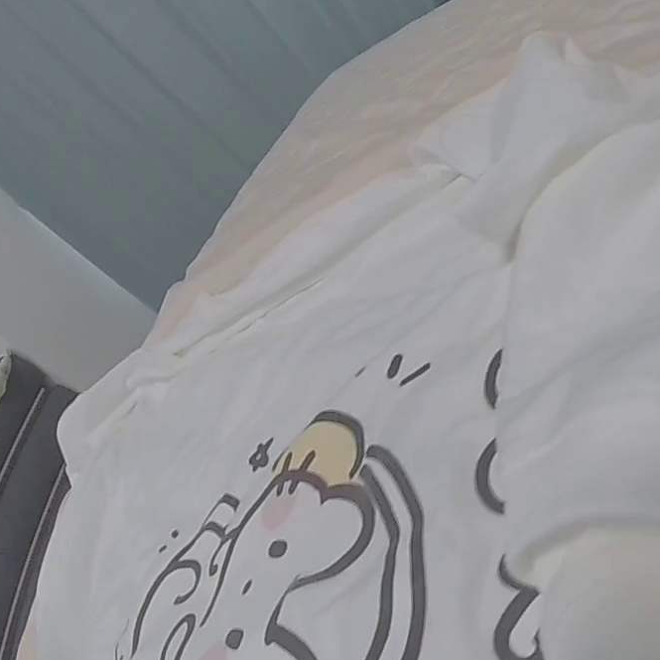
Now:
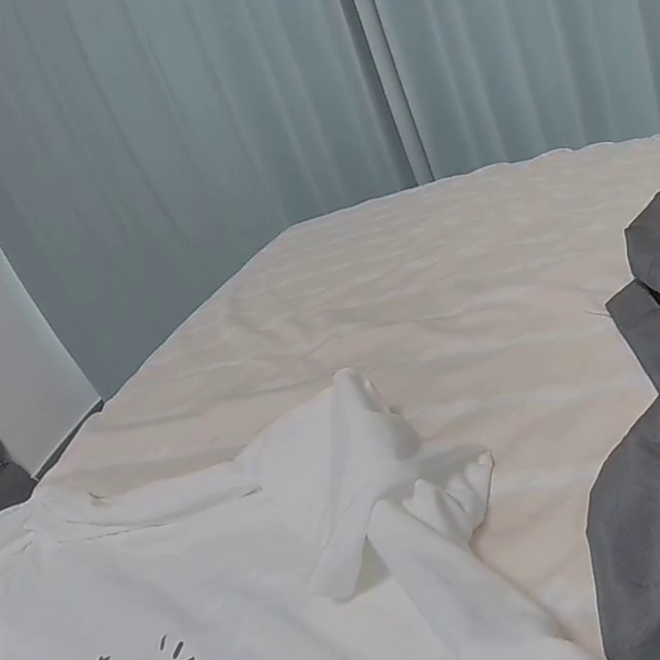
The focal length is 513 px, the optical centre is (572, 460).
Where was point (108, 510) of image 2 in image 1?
[231, 304]
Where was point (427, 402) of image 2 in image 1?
[631, 67]
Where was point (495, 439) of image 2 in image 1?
out of view
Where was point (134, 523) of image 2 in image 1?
[270, 300]
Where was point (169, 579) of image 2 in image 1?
[344, 316]
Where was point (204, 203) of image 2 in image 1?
[228, 91]
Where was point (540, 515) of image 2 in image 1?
out of view
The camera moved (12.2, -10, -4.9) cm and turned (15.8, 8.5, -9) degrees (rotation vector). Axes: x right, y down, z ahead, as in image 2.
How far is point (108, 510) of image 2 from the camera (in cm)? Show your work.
Same point in image 1: (231, 304)
Lens distortion: too large to triangulate
Depth by eye ≈ 32.4 cm
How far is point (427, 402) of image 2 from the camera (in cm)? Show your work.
Same point in image 1: (631, 67)
Lens distortion: too large to triangulate
Depth by eye ≈ 34.9 cm
